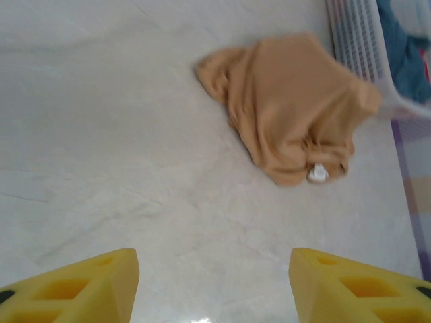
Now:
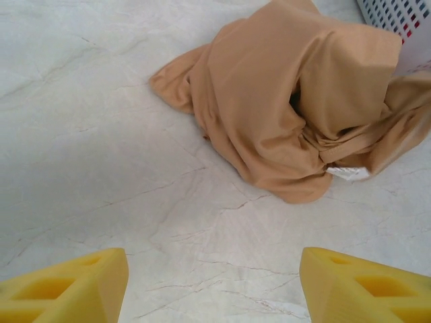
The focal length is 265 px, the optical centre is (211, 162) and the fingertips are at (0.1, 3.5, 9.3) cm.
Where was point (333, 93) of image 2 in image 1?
[335, 119]
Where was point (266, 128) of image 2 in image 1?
[293, 133]
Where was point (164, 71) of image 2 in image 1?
[208, 62]
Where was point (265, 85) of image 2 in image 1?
[303, 104]
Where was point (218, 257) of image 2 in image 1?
[232, 217]
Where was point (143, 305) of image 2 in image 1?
[182, 247]
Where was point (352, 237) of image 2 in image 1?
[310, 214]
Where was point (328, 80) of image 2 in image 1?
[340, 112]
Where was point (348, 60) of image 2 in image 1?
[356, 104]
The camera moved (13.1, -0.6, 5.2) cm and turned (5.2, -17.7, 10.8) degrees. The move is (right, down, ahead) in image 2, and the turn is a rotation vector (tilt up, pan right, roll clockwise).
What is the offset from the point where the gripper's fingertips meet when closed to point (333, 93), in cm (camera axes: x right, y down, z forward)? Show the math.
Same point in image 1: (335, 119)
Lens distortion: small
With the camera's turn undone = (335, 119) rotated by (-5.2, 17.7, -10.8) degrees = (441, 101)
Parallax in x = 441 - 333 = 108 px
Pixels from centre = 441 - 211 = 230 px
Depth = (focal length * move right - pixels from centre * move ahead) / parallax = (265 * 13.1 - 230 * 5.2) / 108 = (3471.5 - 1196) / 108 = 2275.5 / 108 = 21.1 cm
Right of the camera = (x - centre x) * depth / focal length = (333 - 211) * 21.1 / 265 = 9.7 cm
Down from the camera = (y - centre y) * depth / focal length = (93 - 162) * 21.1 / 265 = -5.5 cm
From the fingertips = (right, down, depth) - fingertips = (9.7, -5.5, 21.1) - (0.1, 3.5, 9.3) = (9.6, -9.0, 11.8) cm
Between the fingers? no
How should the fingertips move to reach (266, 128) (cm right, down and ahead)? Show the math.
Same point in image 1: (293, 133)
Lens distortion: small
With the camera's turn undone = (293, 133) rotated by (-5.2, 17.7, -10.8) degrees = (388, 129)
Parallax in x = 388 - 266 = 122 px
Pixels from centre = 388 - 211 = 177 px
Depth = (focal length * move right - pixels from centre * move ahead) / parallax = (265 * 13.1 - 177 * 5.2) / 122 = (3471.5 - 920.4) / 122 = 2551.1 / 122 = 20.9 cm
Right of the camera = (x - centre x) * depth / focal length = (266 - 211) * 20.9 / 265 = 4.3 cm
Down from the camera = (y - centre y) * depth / focal length = (128 - 162) * 20.9 / 265 = -2.7 cm
From the fingertips = (right, down, depth) - fingertips = (4.3, -2.7, 20.9) - (0.1, 3.5, 9.3) = (4.2, -6.2, 11.6) cm
Between the fingers? no
